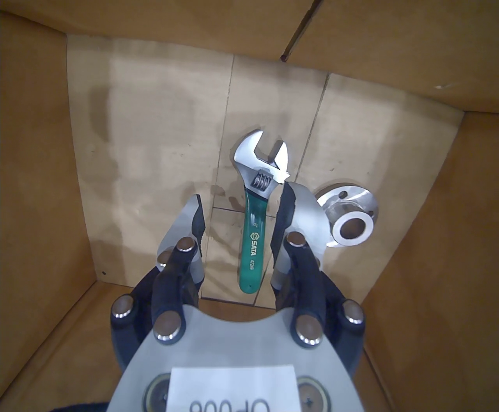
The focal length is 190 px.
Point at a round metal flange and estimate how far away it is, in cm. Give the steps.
Position in the image: (351, 208)
Edges: (343, 183), (356, 244)
Apparent span = √((356 − 343)² + (244 − 183)²) = 62 px
Actual span ≈ 4.7 cm
Depth = focal length × actual span ÷ apparent span = 190 × 4.7 ÷ 62 = 14.4 cm
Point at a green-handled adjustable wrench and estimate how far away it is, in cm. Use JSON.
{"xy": [262, 176], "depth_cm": 13.7}
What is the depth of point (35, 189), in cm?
11.6
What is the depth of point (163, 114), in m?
0.128
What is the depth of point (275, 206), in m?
0.155
